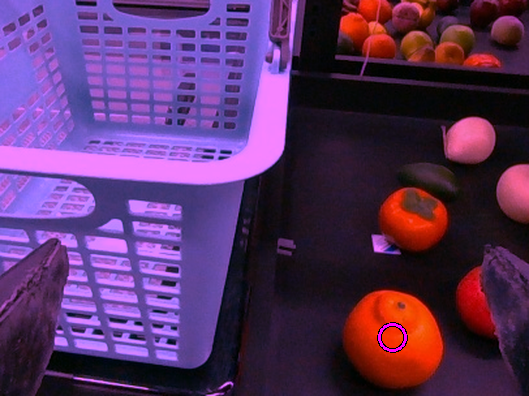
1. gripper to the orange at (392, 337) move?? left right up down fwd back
14.2 centimetres to the right, 31.1 centimetres down and 24.3 centimetres forward to reach the orange at (392, 337).
